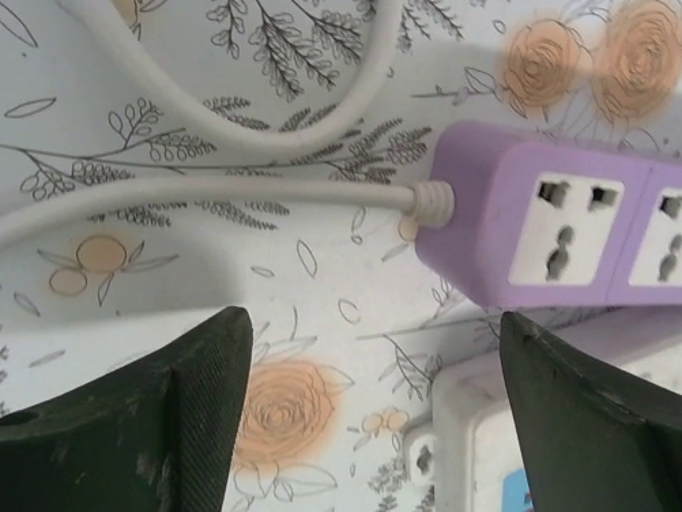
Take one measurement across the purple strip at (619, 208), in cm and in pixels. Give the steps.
Real size: about 5.0 cm
Edges: (601, 305), (630, 152)
Size in the image = sqrt((630 - 601)^2 + (305 - 152)^2) = 156 px
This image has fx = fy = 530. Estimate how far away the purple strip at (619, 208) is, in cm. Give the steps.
Depth = focal length * real size / size in the image = 530 * 5.0 / 156 = 17.0 cm
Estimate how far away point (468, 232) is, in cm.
14.8
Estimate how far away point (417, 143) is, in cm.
16.1
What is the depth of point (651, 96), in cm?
18.9
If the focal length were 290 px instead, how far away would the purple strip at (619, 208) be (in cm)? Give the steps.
Depth = focal length * real size / size in the image = 290 * 5.0 / 156 = 9.3 cm
